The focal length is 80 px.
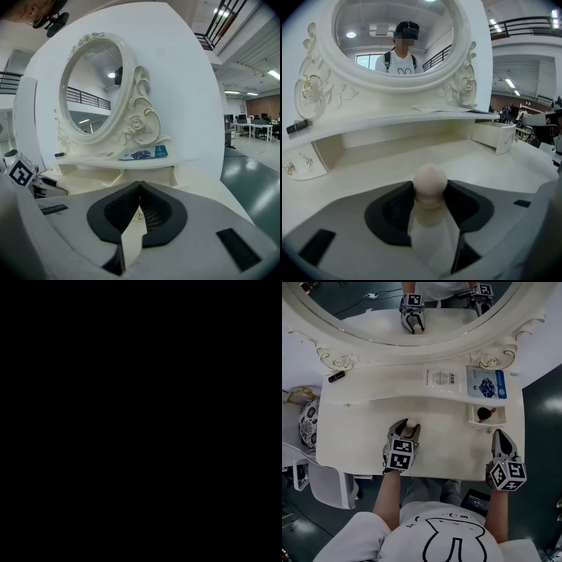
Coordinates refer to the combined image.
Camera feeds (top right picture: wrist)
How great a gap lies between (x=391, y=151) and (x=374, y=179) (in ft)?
0.266

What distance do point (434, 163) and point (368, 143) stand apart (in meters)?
0.198

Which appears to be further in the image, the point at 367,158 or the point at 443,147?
the point at 443,147

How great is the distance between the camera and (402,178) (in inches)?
5.01

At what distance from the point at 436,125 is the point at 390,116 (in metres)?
0.199

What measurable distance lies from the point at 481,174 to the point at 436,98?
0.248 m

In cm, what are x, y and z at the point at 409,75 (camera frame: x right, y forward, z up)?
(-3.6, 18.8, 17.3)

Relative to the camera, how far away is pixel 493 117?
0.209 meters

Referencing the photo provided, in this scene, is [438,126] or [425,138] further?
[438,126]

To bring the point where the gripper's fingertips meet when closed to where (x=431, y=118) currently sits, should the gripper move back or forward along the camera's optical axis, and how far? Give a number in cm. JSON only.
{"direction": "forward", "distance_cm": 4.0}

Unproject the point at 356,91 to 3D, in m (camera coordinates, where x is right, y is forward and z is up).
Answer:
(-0.167, 0.161, 0.120)

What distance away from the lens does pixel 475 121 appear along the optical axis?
230 millimetres

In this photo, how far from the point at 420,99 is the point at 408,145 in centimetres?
14.0

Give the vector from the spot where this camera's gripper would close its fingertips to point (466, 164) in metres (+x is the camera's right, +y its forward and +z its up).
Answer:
(0.073, 0.040, 0.001)

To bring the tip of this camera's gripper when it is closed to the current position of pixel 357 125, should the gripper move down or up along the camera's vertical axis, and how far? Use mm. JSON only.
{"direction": "up", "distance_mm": 72}

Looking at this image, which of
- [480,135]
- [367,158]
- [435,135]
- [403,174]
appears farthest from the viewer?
[435,135]

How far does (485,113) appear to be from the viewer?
0.736 feet

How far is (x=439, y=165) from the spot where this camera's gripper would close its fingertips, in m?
0.047

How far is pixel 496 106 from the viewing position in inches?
144.49

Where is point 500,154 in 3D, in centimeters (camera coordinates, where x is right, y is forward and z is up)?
(21.0, 16.6, -4.2)

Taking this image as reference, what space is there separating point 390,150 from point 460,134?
0.775ft

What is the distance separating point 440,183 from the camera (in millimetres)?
85

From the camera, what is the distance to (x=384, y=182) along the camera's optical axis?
11.9 centimetres

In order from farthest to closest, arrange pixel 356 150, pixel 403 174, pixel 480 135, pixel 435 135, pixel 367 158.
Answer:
1. pixel 435 135
2. pixel 480 135
3. pixel 356 150
4. pixel 367 158
5. pixel 403 174

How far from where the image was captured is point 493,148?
0.653 ft

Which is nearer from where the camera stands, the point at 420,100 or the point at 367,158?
the point at 367,158

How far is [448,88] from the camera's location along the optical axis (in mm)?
250
